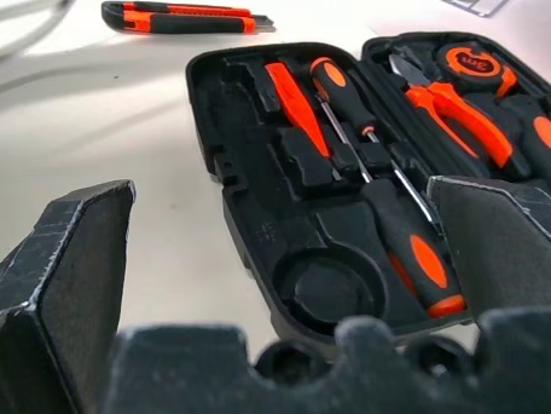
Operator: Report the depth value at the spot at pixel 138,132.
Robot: Estimated at 34 cm.
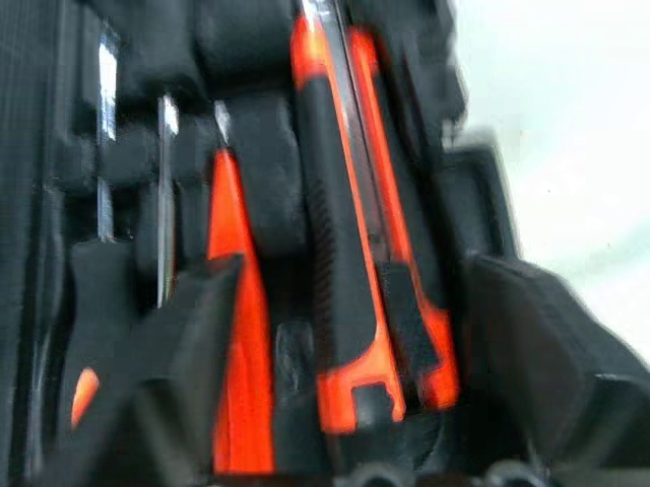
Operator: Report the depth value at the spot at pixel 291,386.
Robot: Estimated at 10 cm.
